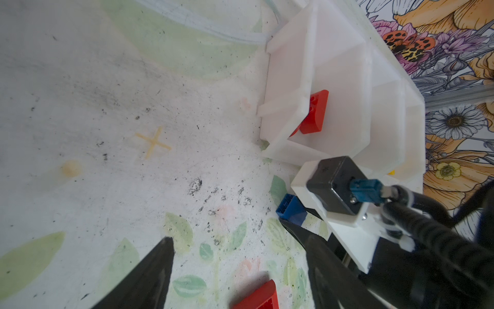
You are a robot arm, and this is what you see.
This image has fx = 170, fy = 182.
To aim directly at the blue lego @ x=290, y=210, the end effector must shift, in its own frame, down.
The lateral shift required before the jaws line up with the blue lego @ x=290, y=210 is 0.066 m to the right.
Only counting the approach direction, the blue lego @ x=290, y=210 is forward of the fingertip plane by 0.110 m.
